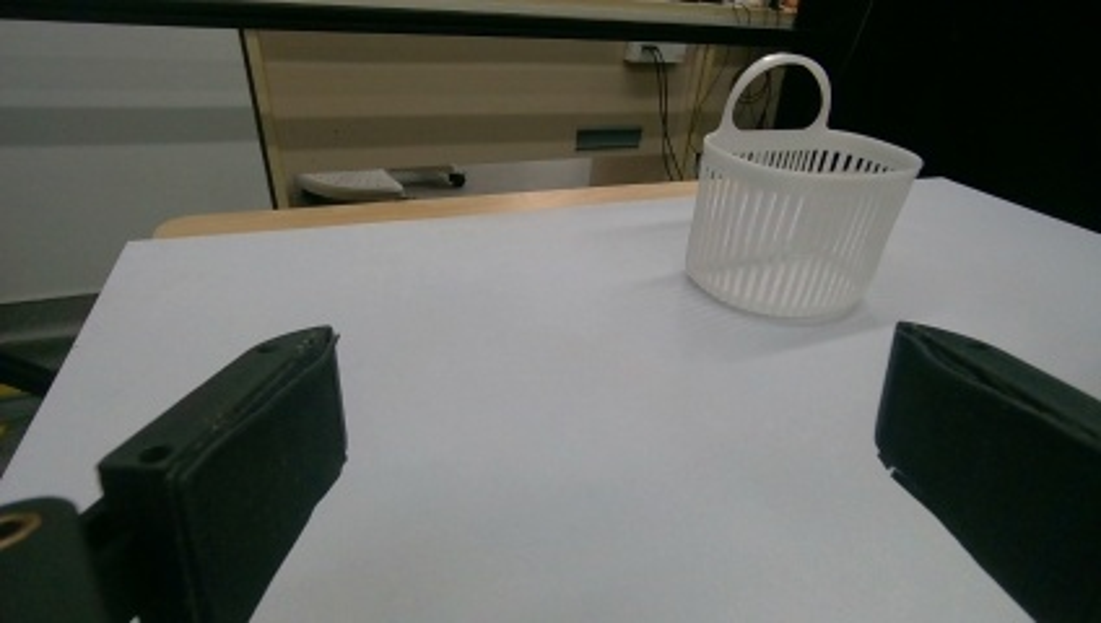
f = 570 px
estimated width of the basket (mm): 118
